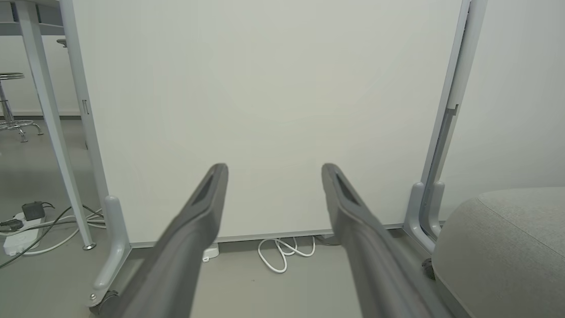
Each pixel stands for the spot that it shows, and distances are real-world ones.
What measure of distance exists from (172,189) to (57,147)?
15.09 inches

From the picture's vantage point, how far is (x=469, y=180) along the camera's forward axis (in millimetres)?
852

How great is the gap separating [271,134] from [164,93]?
0.292 m

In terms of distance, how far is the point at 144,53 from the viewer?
0.573 m

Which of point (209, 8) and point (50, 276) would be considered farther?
point (50, 276)

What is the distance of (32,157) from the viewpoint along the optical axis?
5.253ft

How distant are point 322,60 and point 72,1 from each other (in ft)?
1.920

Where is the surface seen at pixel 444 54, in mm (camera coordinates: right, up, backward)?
(452, 293, -673)

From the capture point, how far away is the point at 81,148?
180.8 centimetres

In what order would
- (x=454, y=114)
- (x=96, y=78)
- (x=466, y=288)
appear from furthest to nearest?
1. (x=454, y=114)
2. (x=96, y=78)
3. (x=466, y=288)

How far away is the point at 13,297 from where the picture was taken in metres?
0.636

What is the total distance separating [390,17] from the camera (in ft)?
2.028

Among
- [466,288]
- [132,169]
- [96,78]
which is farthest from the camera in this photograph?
[132,169]

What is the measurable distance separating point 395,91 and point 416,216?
45.4 centimetres

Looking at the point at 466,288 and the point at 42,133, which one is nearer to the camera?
the point at 466,288

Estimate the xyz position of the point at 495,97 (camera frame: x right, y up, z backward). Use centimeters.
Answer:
(65.9, 18.9, -74.1)

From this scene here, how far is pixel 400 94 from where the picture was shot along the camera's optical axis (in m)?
0.701

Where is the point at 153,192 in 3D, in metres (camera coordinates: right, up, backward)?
(-0.366, -0.095, -0.706)

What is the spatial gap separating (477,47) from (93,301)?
121.0 cm

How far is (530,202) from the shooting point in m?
0.493

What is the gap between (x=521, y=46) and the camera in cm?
68.5

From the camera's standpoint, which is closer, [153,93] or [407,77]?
[153,93]

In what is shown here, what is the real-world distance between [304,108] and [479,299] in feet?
1.888
